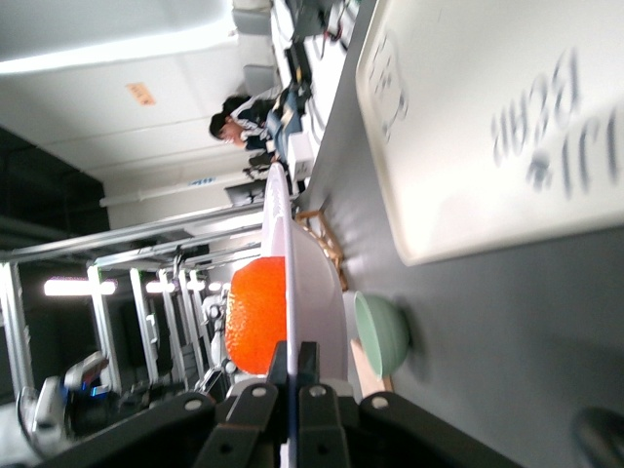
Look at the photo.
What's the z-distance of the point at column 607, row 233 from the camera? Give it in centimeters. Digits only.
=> 19.0
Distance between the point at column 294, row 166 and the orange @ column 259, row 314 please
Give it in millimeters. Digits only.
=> 1068
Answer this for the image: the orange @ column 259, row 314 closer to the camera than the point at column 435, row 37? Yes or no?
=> yes
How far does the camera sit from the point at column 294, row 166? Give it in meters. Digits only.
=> 1.219
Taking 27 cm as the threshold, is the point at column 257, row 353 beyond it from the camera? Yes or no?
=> no
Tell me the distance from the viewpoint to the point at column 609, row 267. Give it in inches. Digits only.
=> 7.6
